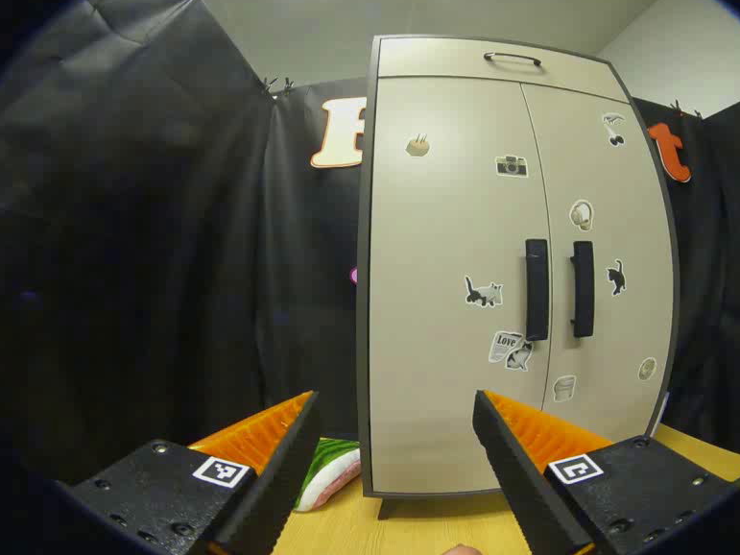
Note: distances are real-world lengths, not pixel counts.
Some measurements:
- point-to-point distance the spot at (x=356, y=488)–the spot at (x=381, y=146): 773 mm.
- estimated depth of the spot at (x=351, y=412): 854 mm.
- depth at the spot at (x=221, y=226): 710 mm.
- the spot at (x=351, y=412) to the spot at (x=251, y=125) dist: 1035 mm.
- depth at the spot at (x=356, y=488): 545 mm.
